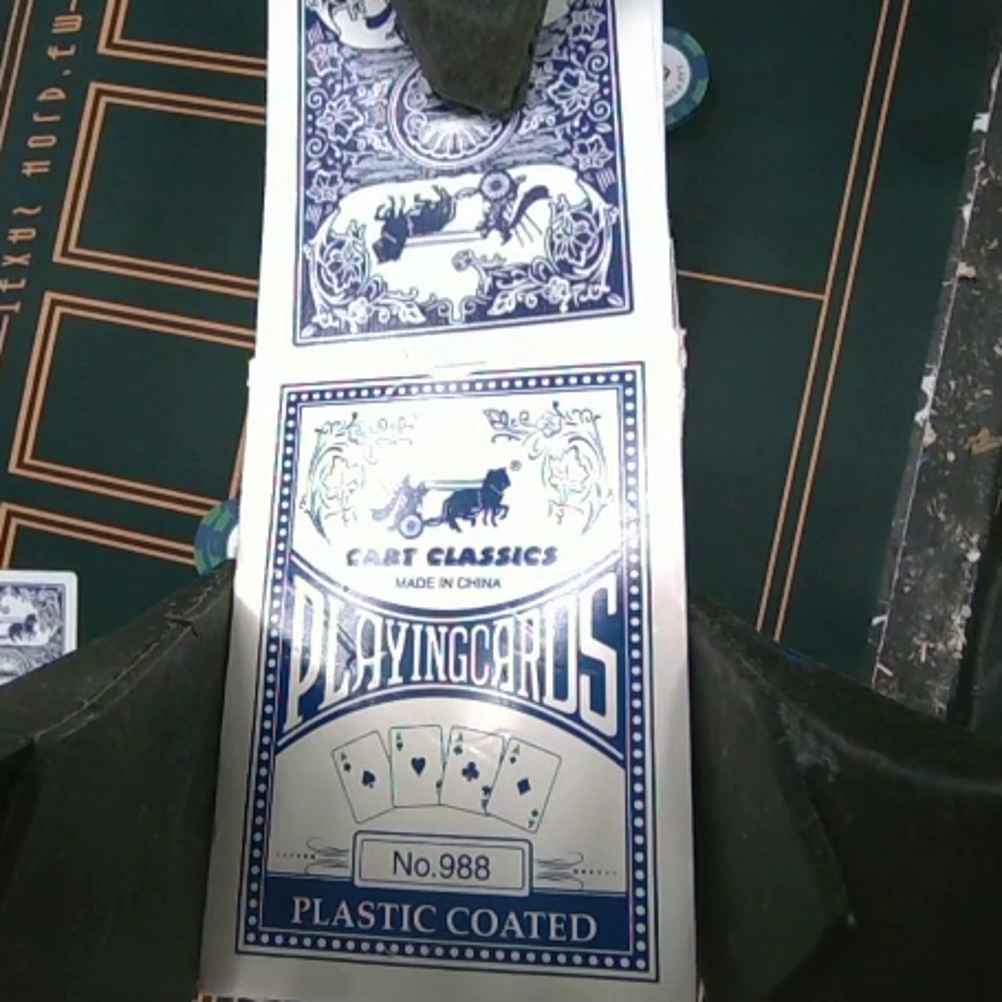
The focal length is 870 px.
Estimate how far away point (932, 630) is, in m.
0.33
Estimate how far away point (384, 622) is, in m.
0.12
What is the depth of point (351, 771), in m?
0.11
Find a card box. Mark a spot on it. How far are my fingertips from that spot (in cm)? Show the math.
Where the fingertips would meet: pixel (448, 585), depth ~ 14.9 cm
Card box: pixel (454, 694), depth ~ 11.2 cm
Forward = object depth - fingertip depth = 11.2 - 14.9 = -3.7 cm
Right of the fingertips ~ 0.1 cm
Down from the fingertips ~ 1.0 cm
Straight-line distance = sqrt(forward**2 + right**2 + down**2) = sqrt((-3.7)**2 + 0.1**2 + 1.0**2) = 3.8 cm
